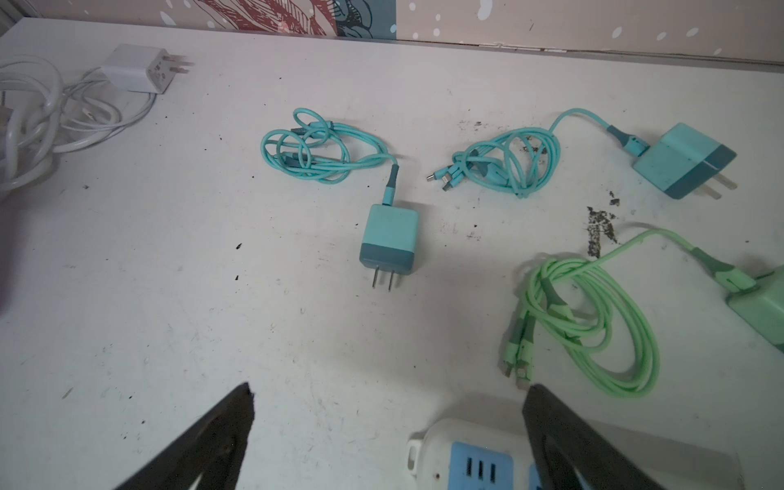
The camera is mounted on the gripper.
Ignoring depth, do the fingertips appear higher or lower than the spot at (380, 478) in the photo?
higher
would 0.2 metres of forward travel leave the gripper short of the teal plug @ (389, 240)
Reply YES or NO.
NO
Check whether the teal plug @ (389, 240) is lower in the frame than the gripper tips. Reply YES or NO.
NO
